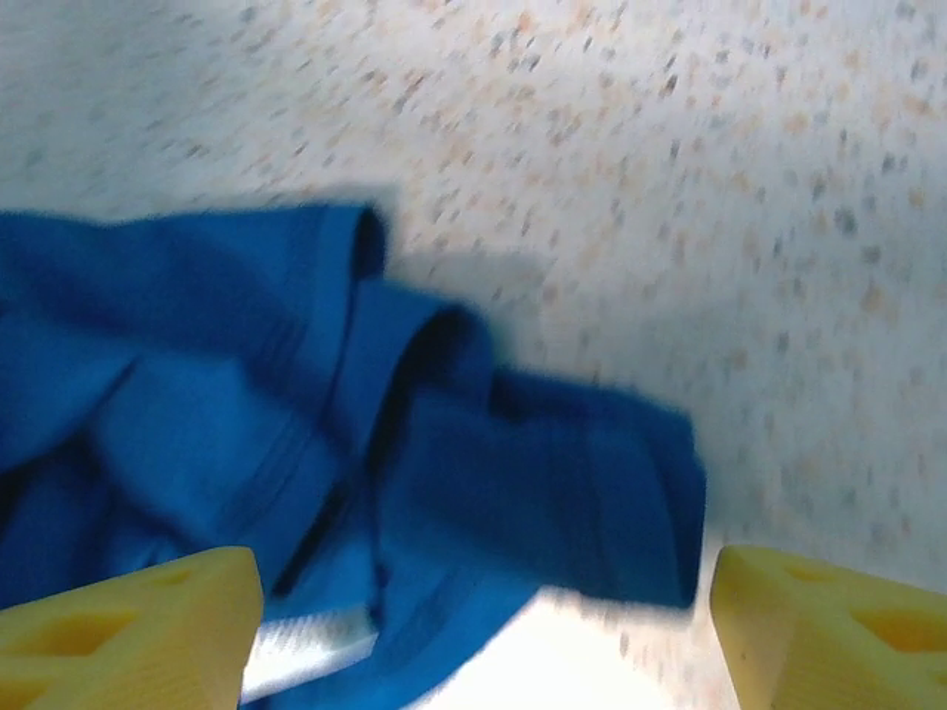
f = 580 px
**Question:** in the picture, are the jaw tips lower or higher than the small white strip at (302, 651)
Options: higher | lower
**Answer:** higher

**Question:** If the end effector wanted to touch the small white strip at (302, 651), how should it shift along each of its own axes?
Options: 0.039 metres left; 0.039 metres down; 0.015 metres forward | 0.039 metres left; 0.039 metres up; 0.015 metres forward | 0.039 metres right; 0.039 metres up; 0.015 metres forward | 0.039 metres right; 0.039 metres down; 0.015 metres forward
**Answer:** 0.039 metres left; 0.039 metres down; 0.015 metres forward

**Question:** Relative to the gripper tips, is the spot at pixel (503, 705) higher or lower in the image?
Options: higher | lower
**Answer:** lower

